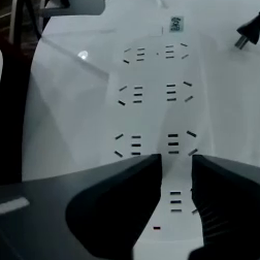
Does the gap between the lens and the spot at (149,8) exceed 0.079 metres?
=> yes
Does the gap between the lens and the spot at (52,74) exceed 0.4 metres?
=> no
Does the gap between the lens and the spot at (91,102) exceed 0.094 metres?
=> yes
